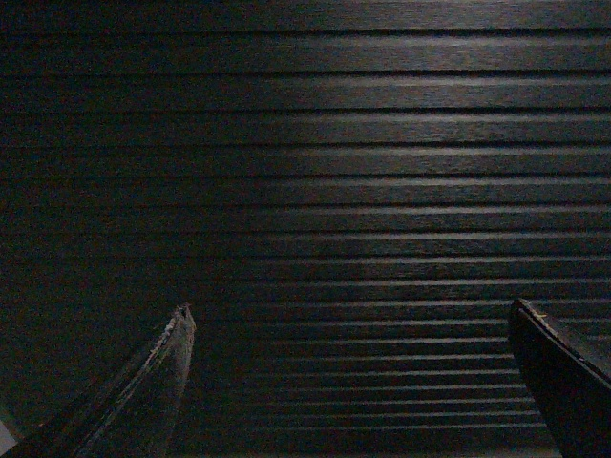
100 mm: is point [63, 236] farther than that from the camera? yes
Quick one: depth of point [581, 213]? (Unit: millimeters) approx. 288 mm
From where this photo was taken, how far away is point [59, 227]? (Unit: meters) approx. 0.292 m
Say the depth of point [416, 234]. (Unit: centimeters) approx. 29.7 cm
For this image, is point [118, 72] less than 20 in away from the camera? yes
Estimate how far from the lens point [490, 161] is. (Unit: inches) approx. 10.5 in
